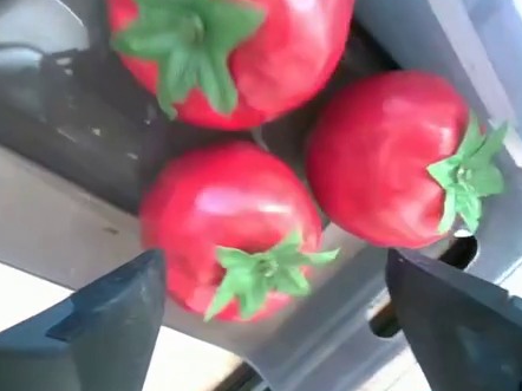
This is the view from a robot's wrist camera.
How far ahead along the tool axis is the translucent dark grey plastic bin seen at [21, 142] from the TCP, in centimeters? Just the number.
5.5
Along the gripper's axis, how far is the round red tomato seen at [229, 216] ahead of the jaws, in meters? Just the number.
0.025
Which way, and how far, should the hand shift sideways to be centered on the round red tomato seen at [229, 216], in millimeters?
17 left
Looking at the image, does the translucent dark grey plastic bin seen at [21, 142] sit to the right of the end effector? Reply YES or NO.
NO
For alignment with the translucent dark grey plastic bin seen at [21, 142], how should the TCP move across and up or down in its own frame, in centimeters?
10.1 left and 2.4 up
